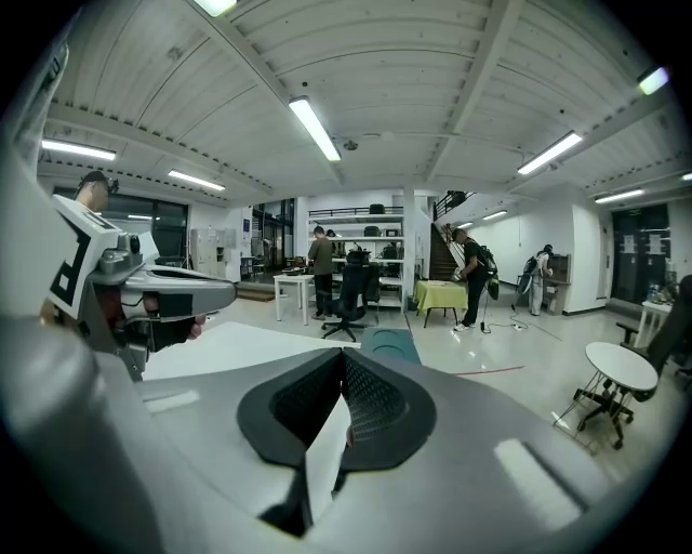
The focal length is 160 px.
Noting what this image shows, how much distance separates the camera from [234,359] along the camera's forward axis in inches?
16.64

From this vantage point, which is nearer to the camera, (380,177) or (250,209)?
(380,177)

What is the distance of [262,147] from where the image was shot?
2141 mm

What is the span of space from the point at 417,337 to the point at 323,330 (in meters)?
1.354

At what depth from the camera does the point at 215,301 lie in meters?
0.132

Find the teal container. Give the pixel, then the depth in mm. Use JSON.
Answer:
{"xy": [389, 345], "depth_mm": 418}

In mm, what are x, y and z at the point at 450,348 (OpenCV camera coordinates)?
(1304, 963, 1694)

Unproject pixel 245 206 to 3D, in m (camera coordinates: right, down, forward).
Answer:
(-2.910, -1.914, 4.208)

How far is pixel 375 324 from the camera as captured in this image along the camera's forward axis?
2.524 m

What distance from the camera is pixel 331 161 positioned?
2.677 m

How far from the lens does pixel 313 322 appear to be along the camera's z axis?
8.513ft

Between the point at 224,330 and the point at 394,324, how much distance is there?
242.9 centimetres

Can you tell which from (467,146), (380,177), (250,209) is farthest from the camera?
(250,209)

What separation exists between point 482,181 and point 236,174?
5.355 meters

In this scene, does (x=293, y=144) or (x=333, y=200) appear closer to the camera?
(x=293, y=144)

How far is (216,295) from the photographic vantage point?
5.22 inches

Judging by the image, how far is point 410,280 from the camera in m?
3.182

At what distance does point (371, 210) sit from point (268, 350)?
305.7 centimetres
